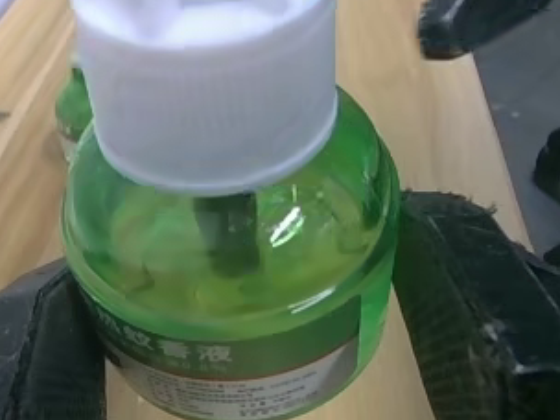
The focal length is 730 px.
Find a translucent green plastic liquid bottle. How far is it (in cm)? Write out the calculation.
Location: (301, 284)
Edges: (85, 291), (394, 242)
Apparent size = sqrt((394 - 85)**2 + (291 - 242)**2) = 313 px
Actual size ~ 3.6 cm
Depth = focal length * actual size / apparent size = 730 * 3.6 / 313 = 8.4 cm
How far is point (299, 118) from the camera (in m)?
0.07
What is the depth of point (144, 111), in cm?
6.6
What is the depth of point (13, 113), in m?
0.36
